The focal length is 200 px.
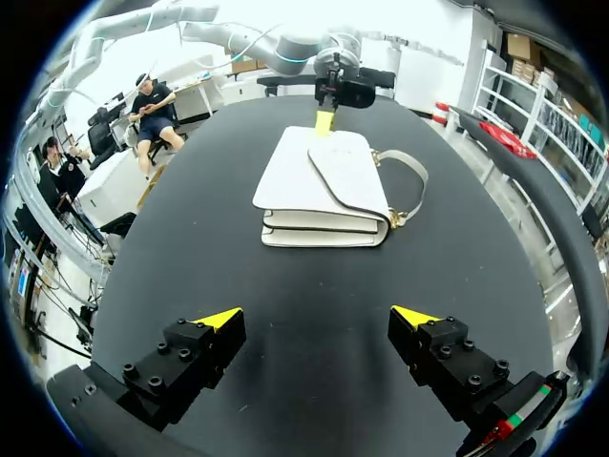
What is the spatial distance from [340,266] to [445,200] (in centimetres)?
21.8

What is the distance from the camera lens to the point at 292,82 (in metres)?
1.128

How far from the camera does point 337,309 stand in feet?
0.573

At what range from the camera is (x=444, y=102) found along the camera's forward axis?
2.378 m

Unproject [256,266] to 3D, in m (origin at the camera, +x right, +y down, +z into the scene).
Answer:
(-0.051, 0.040, 0.205)

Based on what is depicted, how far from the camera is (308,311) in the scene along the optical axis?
0.175 meters

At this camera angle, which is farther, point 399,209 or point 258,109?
point 258,109

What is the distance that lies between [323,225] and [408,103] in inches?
142.70

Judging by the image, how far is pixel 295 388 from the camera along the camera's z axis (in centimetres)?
12.9

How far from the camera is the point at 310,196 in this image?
0.602 feet

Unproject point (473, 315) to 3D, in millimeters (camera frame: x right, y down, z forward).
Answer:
(191, 97, 152)

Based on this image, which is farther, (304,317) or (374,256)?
(374,256)

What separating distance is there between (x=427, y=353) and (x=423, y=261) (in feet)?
0.547

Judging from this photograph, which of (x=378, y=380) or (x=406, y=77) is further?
(x=406, y=77)

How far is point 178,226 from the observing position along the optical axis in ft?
0.806

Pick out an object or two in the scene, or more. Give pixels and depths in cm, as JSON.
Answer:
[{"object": "bag", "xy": [323, 184], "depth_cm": 19.4}]

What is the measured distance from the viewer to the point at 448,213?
0.250 meters

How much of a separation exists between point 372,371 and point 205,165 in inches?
15.86
